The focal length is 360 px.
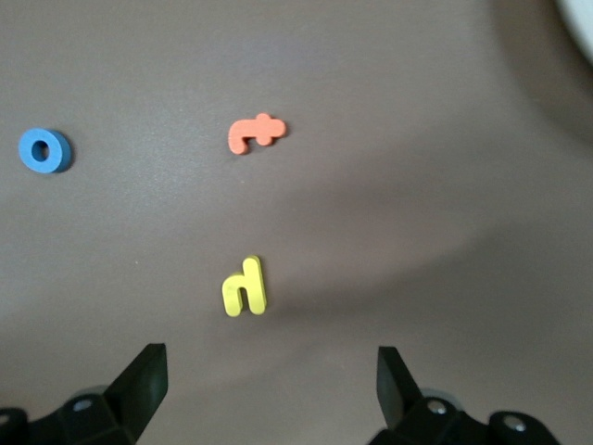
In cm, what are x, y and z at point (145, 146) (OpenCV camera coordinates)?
(-8.7, -4.4, 20.3)

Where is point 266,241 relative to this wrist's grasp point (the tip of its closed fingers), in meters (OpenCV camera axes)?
(-0.008, -0.050, 0.044)

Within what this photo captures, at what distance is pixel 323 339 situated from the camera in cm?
21.5

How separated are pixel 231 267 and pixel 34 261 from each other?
124mm

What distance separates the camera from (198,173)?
0.667 feet

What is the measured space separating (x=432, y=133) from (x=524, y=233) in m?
0.076

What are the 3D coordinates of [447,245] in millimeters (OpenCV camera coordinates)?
(83, 12, 201)

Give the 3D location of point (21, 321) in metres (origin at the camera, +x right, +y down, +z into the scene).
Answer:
(-0.177, 0.062, 0.227)

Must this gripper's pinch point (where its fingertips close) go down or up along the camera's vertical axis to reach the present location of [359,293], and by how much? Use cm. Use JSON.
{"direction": "up", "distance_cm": 1.9}

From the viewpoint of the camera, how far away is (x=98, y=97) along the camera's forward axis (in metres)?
0.199

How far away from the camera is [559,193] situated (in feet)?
0.629

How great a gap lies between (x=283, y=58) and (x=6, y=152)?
171mm

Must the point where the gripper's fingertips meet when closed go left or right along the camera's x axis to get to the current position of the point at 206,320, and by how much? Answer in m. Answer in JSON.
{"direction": "left", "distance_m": 0.046}

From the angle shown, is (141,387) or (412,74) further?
(412,74)

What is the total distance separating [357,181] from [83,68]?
16.4 centimetres

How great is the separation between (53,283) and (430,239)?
0.752 feet

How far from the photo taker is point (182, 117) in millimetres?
198

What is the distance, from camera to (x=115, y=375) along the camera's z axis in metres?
0.229

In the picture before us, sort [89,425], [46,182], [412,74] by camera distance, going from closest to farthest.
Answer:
[89,425] → [412,74] → [46,182]

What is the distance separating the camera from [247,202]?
0.204 meters

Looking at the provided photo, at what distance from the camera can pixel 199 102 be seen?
0.644 feet

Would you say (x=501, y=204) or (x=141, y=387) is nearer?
(x=141, y=387)

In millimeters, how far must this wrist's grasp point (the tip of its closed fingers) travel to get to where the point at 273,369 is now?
65

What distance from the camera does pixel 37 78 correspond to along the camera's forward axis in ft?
0.656

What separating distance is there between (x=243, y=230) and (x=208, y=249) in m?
0.024

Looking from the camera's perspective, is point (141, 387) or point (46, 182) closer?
point (141, 387)

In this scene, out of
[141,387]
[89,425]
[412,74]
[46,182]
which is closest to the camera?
[89,425]
